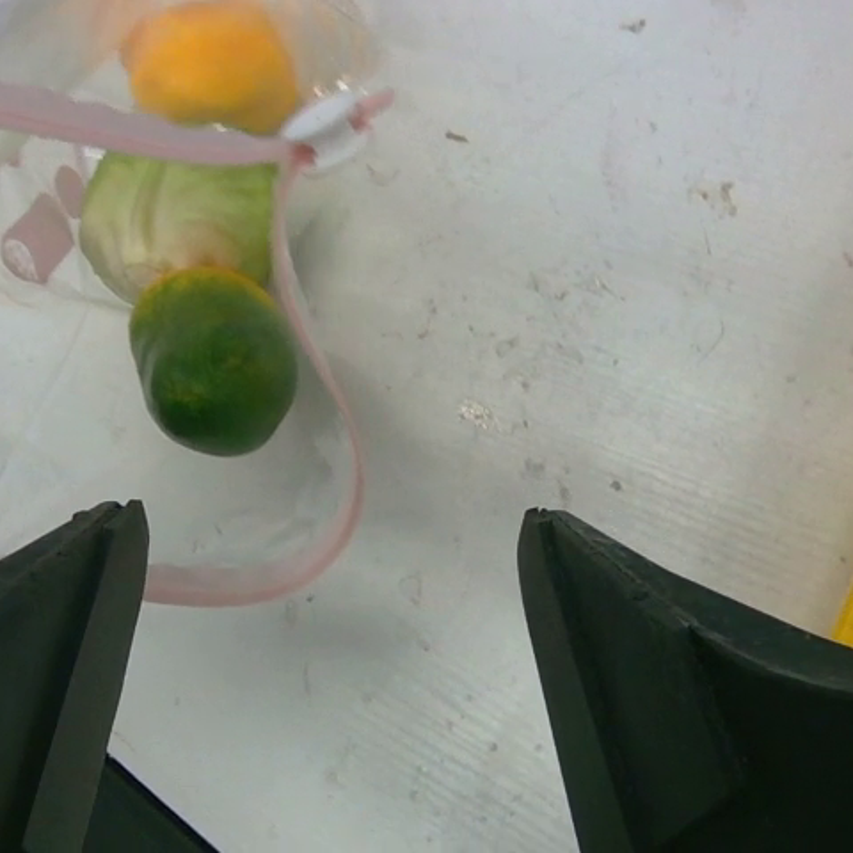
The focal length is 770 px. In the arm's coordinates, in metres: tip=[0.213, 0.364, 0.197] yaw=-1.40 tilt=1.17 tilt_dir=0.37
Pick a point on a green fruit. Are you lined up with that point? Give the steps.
Green fruit: at (208, 329)
Going straight down, the gripper lands at: (528, 577)
Error right in the image ~ -0.072 m
Error up in the image ~ 0.072 m
Image right, in the arm's axes = (cos(yaw), sin(yaw)) = (cos(-1.40), sin(-1.40)) = (0.170, -0.985)
Image up, in the arm's axes = (-sin(yaw), cos(yaw)) = (0.985, 0.170)
Move = error right * image right + error up * image up = -0.072 * (0.170, -0.985) + 0.072 * (0.985, 0.170) = (0.059, 0.083) m
New position = tip + move = (0.213, 0.364) + (0.059, 0.083) = (0.272, 0.447) m
Distance to move = sqrt(0.059**2 + 0.083**2) = 0.102 m
Lined up (within 0.02 m)? 0.102 >= 0.02, so no
